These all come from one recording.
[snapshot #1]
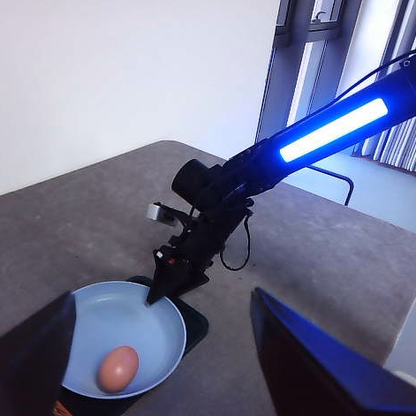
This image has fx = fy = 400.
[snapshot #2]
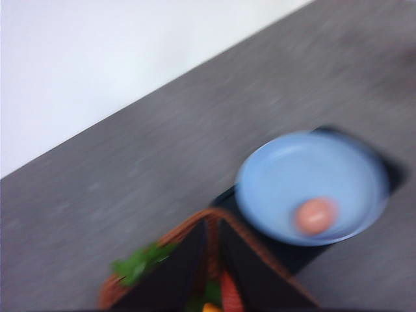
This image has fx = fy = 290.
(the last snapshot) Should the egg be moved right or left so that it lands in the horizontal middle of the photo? left
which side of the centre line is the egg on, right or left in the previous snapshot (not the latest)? left
